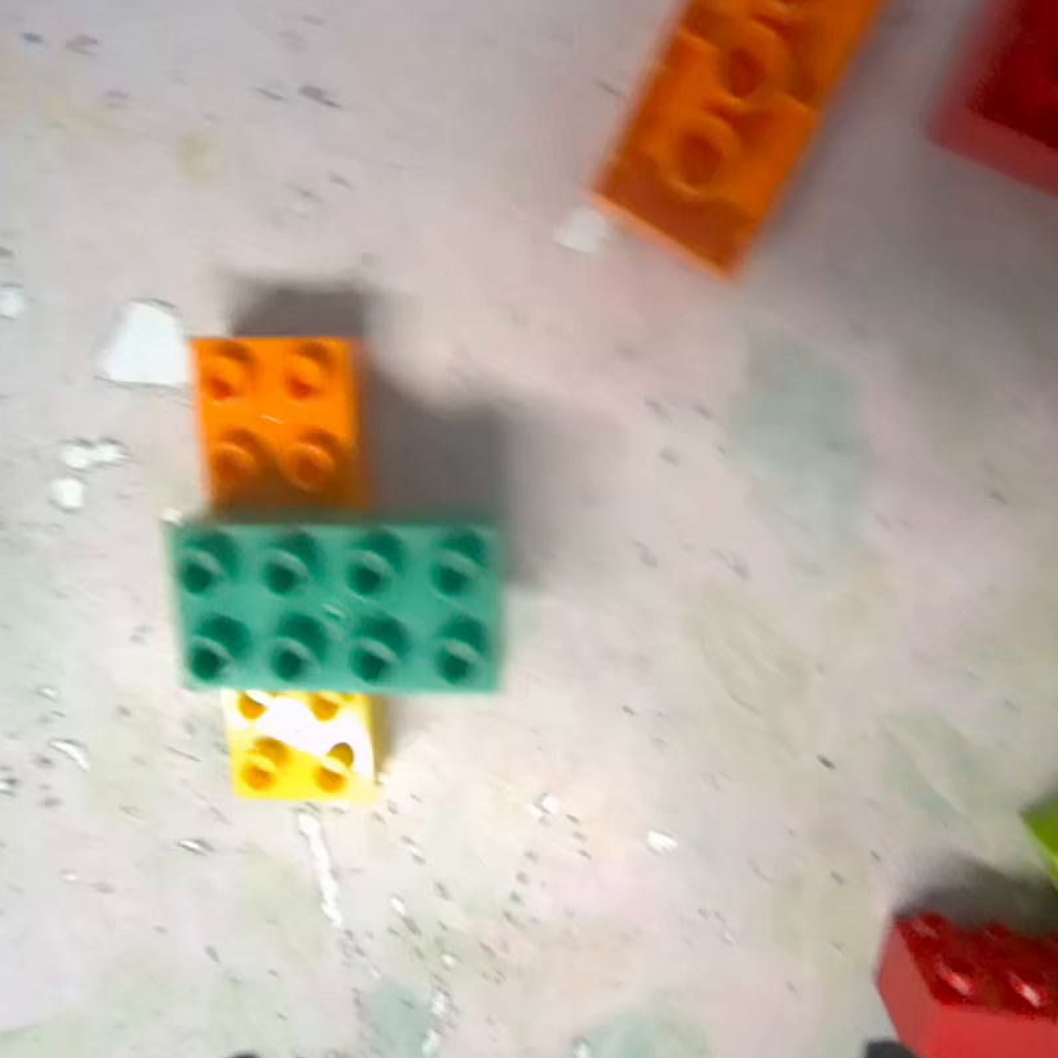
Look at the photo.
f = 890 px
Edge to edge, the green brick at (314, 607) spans 3.1 cm.
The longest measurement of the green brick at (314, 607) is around 6.2 cm.
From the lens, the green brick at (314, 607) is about 17.4 cm away.
